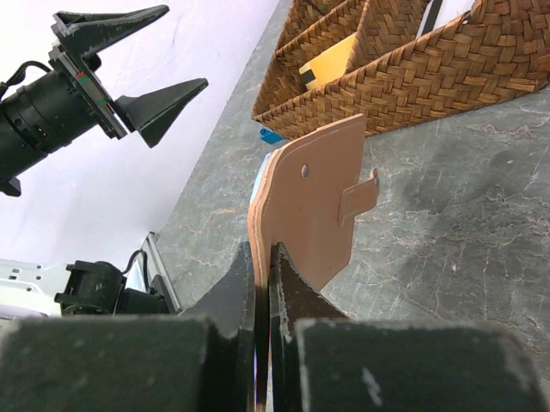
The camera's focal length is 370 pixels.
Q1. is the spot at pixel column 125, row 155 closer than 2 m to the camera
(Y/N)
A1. Y

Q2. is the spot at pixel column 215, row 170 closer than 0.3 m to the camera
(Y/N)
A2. N

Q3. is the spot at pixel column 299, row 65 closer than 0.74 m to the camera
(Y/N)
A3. Y

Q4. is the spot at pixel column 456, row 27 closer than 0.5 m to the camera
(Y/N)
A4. Y

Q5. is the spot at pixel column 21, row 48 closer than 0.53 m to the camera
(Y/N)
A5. N

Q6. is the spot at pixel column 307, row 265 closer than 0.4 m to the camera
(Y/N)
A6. Y

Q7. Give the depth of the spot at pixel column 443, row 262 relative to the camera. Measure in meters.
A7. 0.244 m

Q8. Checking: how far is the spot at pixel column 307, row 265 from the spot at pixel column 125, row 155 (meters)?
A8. 0.711 m

